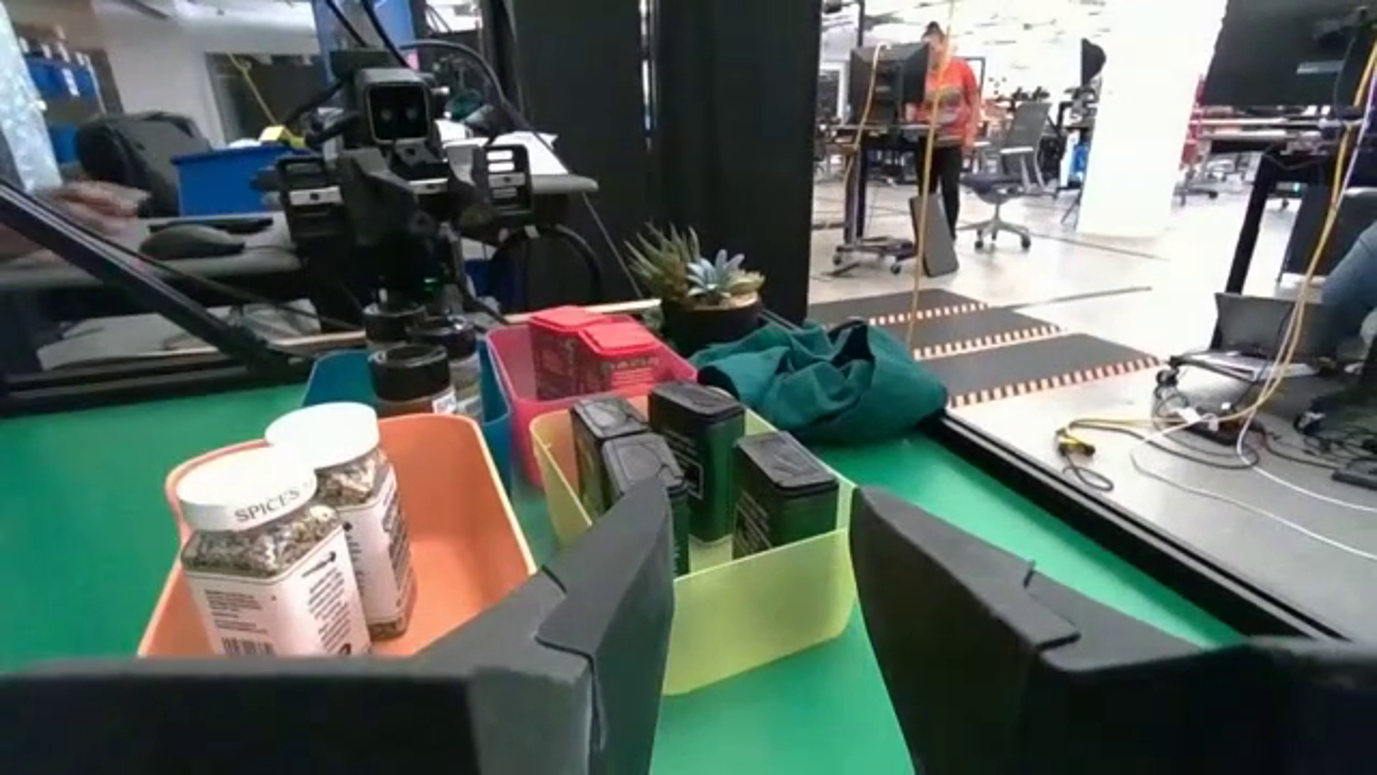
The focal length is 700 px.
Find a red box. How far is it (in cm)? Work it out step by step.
Position in the image: (618, 358)
Opposite edges: (579, 358), (659, 358)
Span in the image = 659 - 579 = 80 px
True span ≈ 5.9 cm
Distance = focal length · true span / span in the image = 700 · 5.9 / 80 = 51.6 cm
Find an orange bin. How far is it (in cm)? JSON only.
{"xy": [470, 556], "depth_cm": 38.2}
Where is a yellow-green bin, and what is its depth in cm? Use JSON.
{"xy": [762, 603], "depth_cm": 29.9}
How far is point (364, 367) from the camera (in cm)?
53.3
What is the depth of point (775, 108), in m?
2.159
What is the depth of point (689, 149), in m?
2.121
